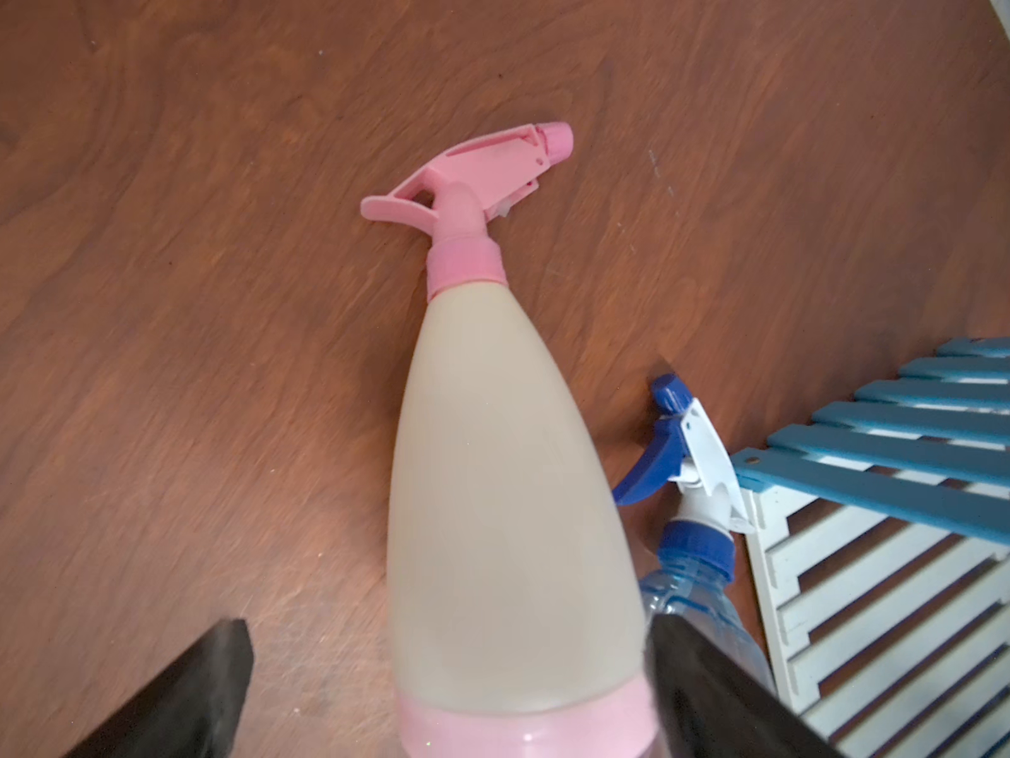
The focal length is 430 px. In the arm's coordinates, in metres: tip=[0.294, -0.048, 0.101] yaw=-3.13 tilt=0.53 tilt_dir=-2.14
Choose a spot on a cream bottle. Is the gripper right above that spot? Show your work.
Cream bottle: at (511, 525)
Where the gripper would land: (431, 591)
Offset right in the picture ≈ 0.021 m
Offset up in the picture ≈ 0.016 m
Picture right, in the arm's axes = (cos(yaw), sin(yaw)) = (cos(-3.13), sin(-3.13)) = (-1.000, -0.012)
Picture up, in the arm's axes = (-sin(yaw), cos(yaw)) = (0.012, -1.000)
Move = offset right * picture right + offset up * picture up = 0.021 * (-1.000, -0.012) + 0.016 * (0.012, -1.000) = (-0.021, -0.016) m
New position = tip + move = (0.294, -0.048) + (-0.021, -0.016) = (0.273, -0.064) m
Distance to move = sqrt((-0.021)^2 + (-0.016)^2) = 0.026 m
Lined up (within 0.02 m)? 0.026 >= 0.02, so no
